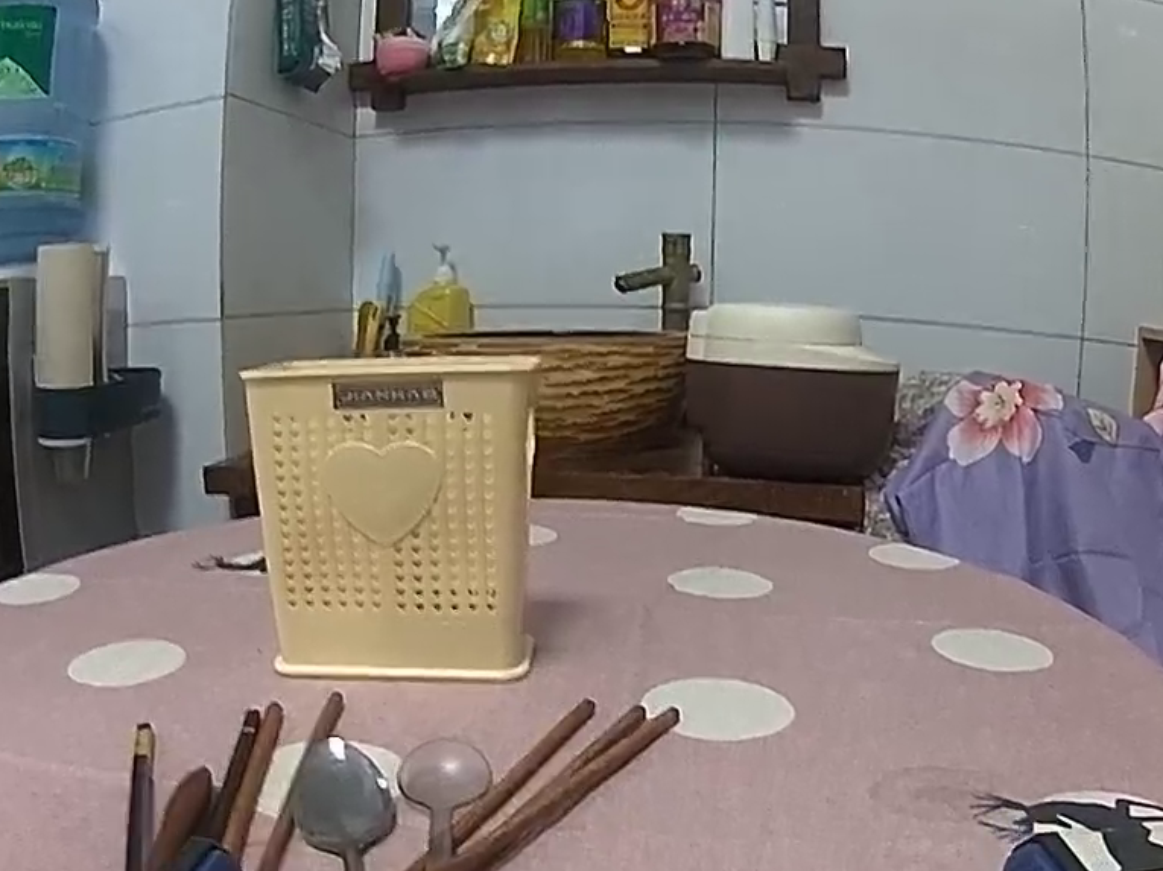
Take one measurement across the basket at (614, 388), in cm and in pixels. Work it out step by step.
Real size ≈ 13.9 cm
Edges: (550, 332), (550, 452)
Size in pixels = 452 − 332 = 120 px
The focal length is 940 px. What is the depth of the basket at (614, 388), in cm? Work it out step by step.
Depth = focal length × real size ÷ size in pixels = 940 × 13.9 ÷ 120 = 108.9 cm
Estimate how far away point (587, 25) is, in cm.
121.2
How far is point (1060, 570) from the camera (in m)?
0.879
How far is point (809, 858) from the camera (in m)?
0.313
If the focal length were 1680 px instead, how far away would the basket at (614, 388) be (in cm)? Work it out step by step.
Depth = focal length × real size ÷ size in pixels = 1680 × 13.9 ÷ 120 = 194.6 cm
